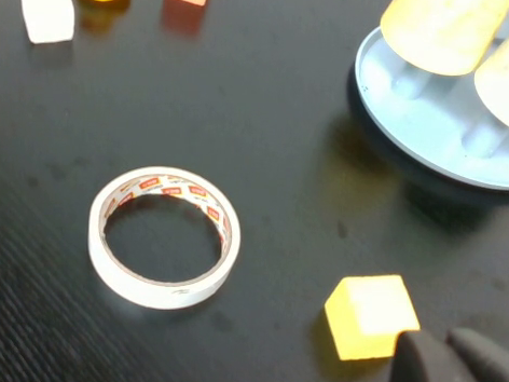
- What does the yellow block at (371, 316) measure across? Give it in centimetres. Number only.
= 4.7
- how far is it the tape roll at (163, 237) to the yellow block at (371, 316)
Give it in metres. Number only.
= 0.124
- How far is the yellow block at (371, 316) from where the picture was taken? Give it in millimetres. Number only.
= 343
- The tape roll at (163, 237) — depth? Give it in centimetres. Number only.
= 38.7
